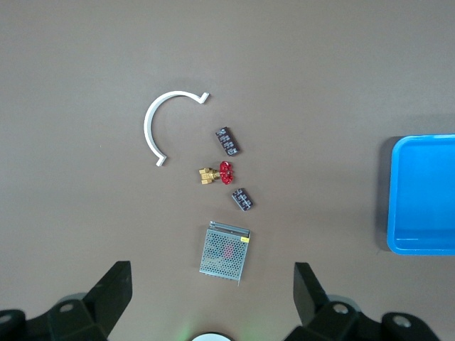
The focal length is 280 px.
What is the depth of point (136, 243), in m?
0.693
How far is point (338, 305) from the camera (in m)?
0.105
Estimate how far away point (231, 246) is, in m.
0.631
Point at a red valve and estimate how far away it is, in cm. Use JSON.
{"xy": [226, 173], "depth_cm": 60.1}
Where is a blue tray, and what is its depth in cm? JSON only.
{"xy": [421, 229], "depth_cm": 62.1}
